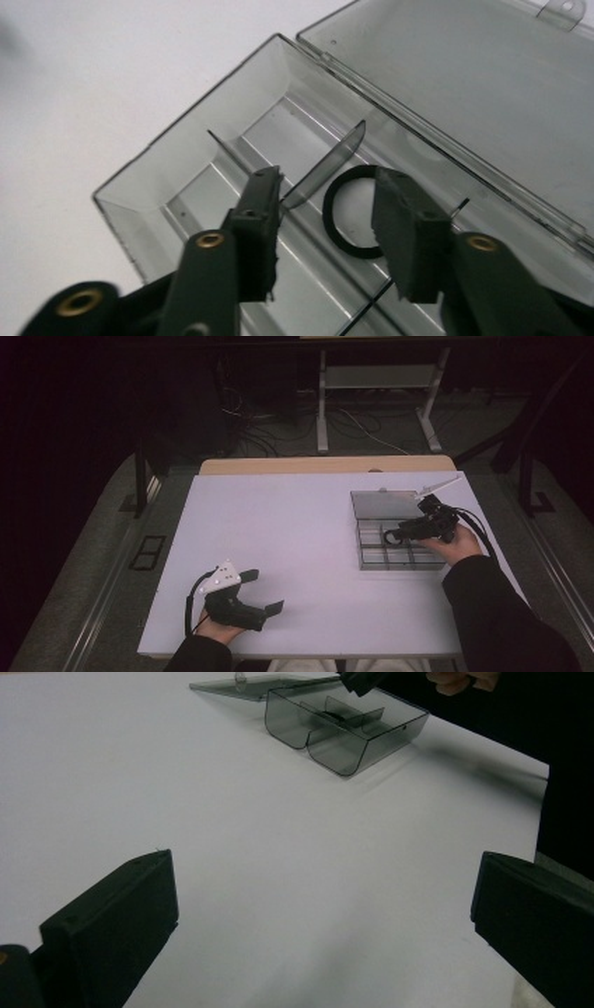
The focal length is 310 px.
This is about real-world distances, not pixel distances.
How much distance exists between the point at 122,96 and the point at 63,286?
133 millimetres

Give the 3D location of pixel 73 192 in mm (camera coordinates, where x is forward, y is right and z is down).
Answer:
(204, -150, 17)

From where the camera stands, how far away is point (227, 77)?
0.151 m

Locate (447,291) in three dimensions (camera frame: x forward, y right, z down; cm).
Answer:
(6.9, 3.4, 2.8)

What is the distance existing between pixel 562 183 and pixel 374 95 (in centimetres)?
9.7

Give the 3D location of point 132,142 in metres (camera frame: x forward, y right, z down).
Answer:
(0.208, -0.112, -0.018)

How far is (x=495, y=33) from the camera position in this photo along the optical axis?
17.6cm

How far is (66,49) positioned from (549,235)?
361 millimetres

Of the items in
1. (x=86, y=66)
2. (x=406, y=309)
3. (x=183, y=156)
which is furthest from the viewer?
(x=86, y=66)

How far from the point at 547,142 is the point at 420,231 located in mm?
126

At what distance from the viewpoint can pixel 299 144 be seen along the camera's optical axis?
0.178 m

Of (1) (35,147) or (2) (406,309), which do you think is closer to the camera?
(2) (406,309)

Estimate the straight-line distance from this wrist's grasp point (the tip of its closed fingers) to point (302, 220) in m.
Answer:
0.054

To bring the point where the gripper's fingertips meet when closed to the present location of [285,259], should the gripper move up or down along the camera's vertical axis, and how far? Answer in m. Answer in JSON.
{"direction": "down", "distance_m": 0.041}

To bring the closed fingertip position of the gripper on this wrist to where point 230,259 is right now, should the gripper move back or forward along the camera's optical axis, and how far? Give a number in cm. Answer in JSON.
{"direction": "back", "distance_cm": 5.1}

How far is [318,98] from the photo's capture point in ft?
0.606

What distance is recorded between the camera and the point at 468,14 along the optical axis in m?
0.184

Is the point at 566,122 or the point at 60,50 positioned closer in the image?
the point at 566,122

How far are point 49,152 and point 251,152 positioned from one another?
0.521 feet

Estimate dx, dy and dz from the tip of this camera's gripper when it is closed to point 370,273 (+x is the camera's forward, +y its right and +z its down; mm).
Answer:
(33, 27, 44)

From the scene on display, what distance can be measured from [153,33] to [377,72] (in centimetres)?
18.1

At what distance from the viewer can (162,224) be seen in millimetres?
180

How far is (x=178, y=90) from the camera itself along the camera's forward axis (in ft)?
0.705

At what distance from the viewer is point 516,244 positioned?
13.6 centimetres

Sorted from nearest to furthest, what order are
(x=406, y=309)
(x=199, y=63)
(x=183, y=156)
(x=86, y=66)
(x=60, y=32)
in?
(x=406, y=309)
(x=183, y=156)
(x=199, y=63)
(x=86, y=66)
(x=60, y=32)

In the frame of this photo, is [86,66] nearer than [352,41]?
No

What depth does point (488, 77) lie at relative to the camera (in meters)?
0.168
